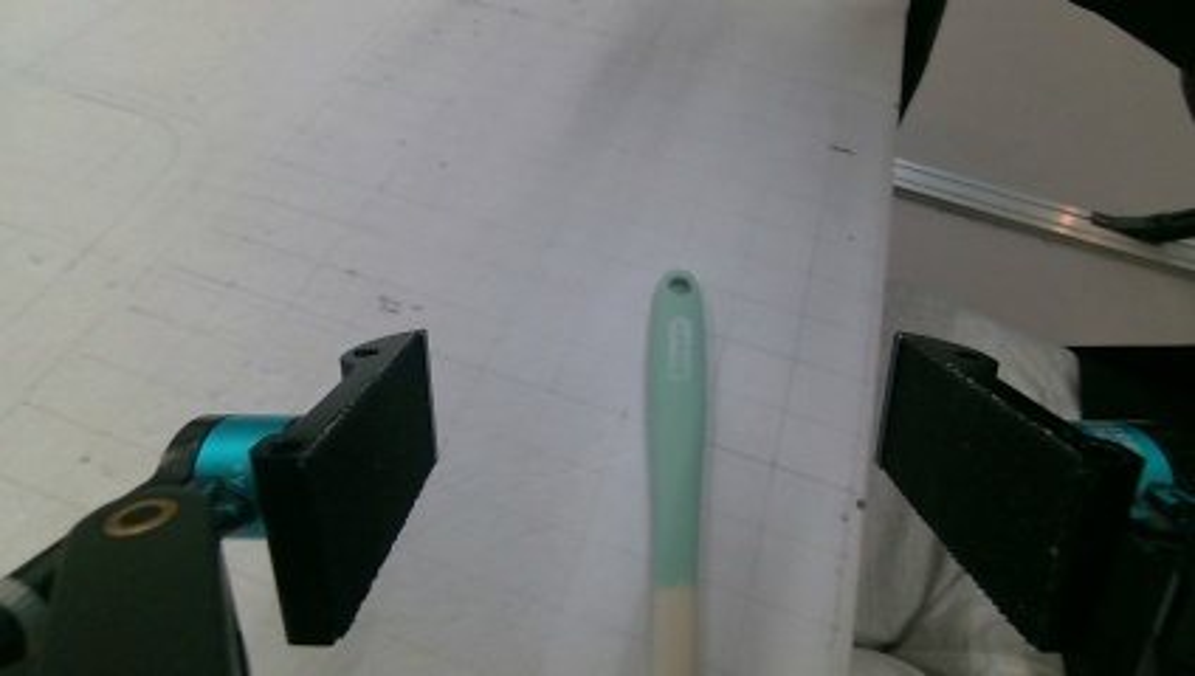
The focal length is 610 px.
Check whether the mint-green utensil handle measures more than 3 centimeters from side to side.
No.
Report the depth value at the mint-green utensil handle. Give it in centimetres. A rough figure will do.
21 centimeters.
